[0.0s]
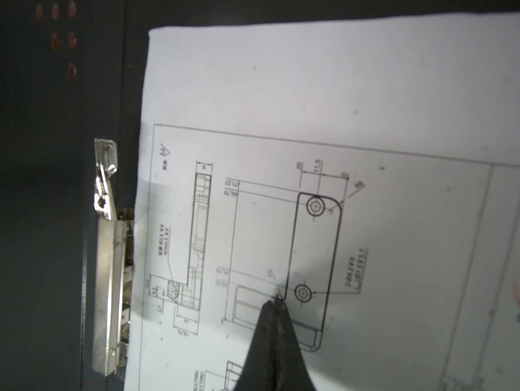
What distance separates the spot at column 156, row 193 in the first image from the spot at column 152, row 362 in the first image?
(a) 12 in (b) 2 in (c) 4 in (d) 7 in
c
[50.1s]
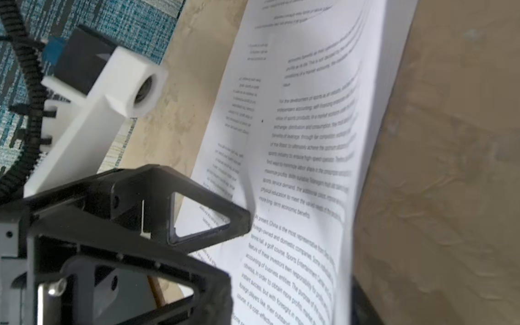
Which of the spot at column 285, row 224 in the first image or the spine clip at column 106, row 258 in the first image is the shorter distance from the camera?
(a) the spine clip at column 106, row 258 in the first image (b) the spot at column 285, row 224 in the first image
b
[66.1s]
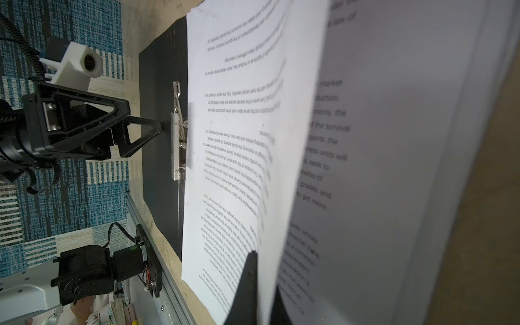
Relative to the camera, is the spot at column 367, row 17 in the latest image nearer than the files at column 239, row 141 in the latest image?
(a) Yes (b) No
a
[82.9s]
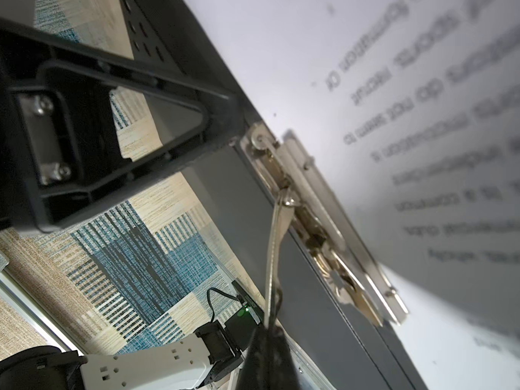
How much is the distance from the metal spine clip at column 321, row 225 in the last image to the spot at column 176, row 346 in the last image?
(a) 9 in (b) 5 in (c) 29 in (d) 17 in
d
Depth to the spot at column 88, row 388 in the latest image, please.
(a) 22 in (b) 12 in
b
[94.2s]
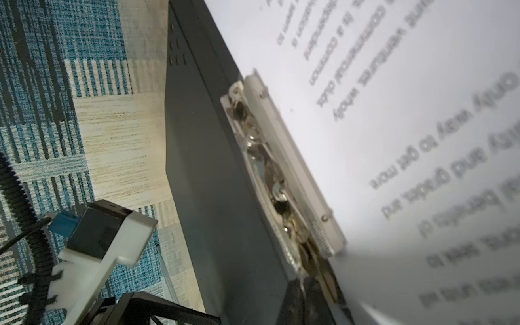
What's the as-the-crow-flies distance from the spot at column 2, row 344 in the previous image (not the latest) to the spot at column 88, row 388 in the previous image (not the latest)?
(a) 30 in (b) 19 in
b
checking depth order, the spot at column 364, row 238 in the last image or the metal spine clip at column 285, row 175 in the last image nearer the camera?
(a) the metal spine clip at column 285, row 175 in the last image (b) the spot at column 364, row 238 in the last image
b
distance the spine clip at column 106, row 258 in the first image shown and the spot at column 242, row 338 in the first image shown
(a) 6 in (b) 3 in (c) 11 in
b
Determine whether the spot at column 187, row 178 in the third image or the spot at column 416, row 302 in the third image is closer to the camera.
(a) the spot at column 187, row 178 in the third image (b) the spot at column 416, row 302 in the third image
b
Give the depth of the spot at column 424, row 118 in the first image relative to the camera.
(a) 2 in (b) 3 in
b
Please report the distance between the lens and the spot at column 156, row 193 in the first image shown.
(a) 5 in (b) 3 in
a
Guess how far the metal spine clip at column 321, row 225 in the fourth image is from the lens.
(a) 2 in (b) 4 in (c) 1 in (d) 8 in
b
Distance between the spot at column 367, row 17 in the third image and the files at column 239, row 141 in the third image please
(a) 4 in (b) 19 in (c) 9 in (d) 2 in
a
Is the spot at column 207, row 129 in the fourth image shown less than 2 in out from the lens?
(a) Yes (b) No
b
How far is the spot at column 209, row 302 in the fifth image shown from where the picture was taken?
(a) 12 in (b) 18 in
a
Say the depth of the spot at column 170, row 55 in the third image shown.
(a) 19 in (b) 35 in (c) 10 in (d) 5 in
c
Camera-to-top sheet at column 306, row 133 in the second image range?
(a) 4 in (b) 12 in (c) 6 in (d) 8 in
d
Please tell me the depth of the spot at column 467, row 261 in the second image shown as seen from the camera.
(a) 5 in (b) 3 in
a
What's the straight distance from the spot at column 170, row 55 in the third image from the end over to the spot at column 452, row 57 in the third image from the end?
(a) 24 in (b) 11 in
b
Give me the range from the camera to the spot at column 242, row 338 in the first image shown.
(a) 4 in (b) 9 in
a
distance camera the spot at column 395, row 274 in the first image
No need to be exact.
3 in.
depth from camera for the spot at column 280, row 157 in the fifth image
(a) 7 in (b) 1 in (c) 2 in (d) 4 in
d
